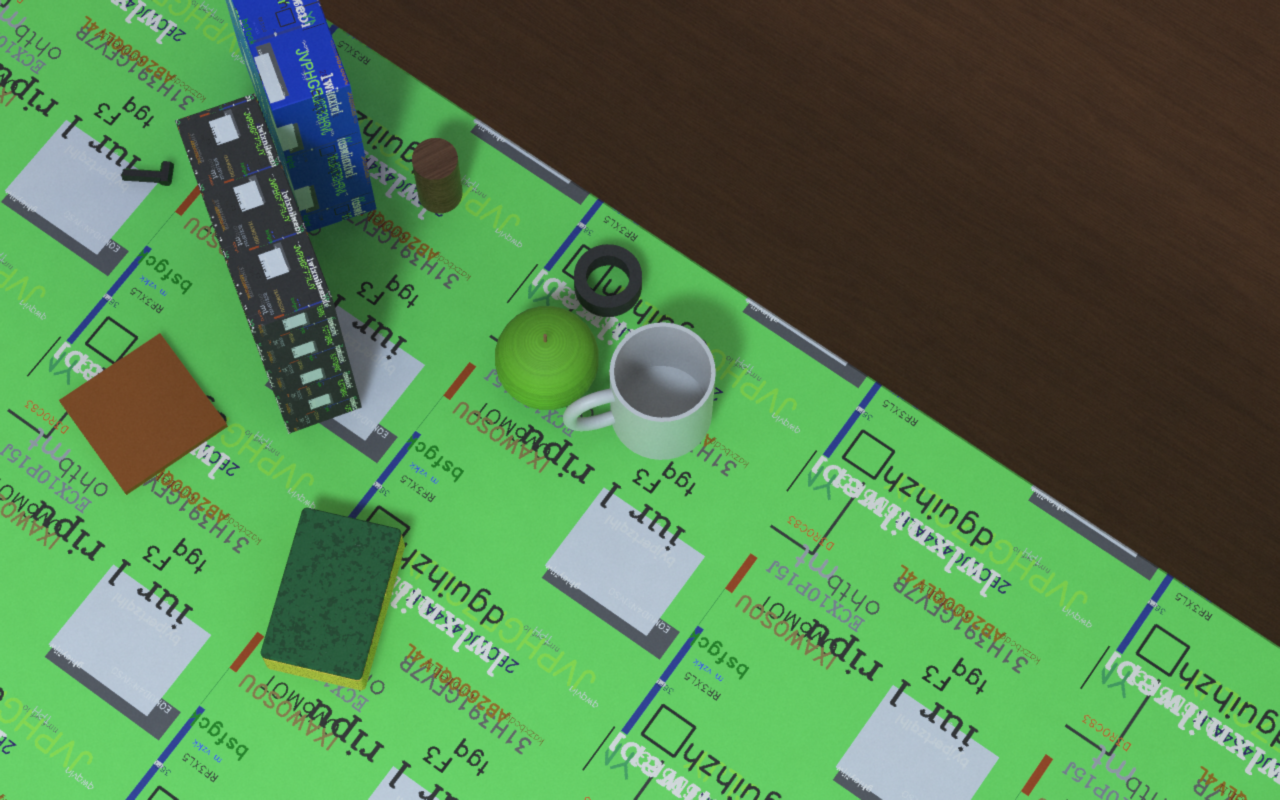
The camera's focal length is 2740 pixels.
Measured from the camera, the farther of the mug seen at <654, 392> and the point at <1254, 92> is the point at <1254, 92>.
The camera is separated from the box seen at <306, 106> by 1.85 metres.
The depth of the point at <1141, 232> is 2.96 metres.
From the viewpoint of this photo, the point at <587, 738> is 1.91 metres away.
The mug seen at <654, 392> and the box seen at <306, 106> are 0.33 metres apart.
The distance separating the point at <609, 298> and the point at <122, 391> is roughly 0.36 metres.
